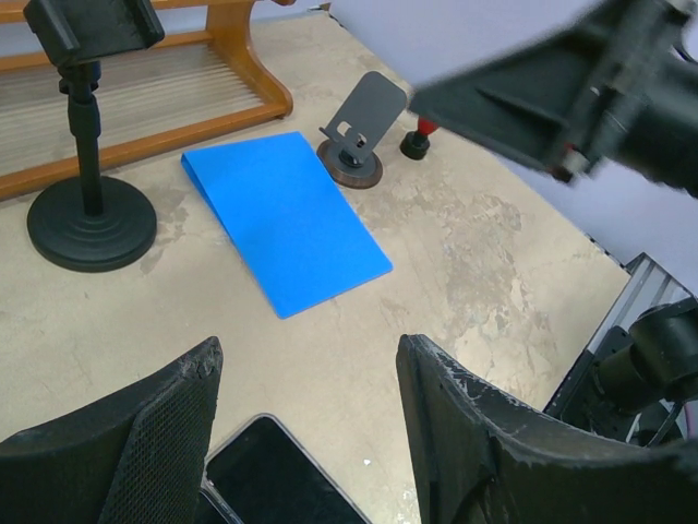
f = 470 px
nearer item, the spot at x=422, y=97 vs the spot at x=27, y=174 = spot at x=422, y=97
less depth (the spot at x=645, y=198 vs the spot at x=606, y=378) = spot at x=606, y=378
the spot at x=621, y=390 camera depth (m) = 0.509
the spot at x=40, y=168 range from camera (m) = 0.449
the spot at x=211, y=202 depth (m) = 0.508
